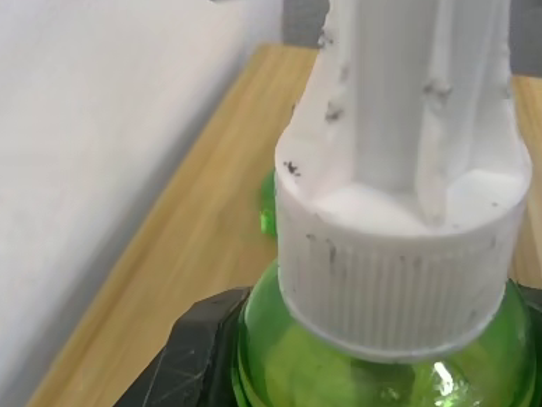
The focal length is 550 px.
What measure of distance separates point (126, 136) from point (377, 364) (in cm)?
38.6

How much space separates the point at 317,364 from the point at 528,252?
29.9 centimetres

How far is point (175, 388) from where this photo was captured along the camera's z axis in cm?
6.3

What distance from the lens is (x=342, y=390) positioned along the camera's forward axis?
63 millimetres

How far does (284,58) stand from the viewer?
0.546m

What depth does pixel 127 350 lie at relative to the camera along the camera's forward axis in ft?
0.914

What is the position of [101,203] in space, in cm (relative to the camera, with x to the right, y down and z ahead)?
(-11.7, 0.1, 39.9)

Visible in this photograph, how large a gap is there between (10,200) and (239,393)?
27.9 cm

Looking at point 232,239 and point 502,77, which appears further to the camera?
point 232,239

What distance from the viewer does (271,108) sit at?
469 millimetres

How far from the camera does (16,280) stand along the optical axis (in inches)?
12.65

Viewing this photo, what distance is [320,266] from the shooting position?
0.058m

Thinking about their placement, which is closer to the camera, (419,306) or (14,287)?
(419,306)

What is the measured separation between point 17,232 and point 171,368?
28.5 centimetres

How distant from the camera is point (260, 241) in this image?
0.337 meters

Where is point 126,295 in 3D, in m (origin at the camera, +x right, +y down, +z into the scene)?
(-0.079, 0.051, 0.308)

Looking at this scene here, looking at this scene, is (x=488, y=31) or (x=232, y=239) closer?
(x=488, y=31)

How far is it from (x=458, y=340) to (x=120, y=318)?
261 mm

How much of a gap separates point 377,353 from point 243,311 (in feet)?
0.073

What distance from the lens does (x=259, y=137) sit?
1.422 feet

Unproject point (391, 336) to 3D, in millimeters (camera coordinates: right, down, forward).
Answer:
(13, 14, 58)
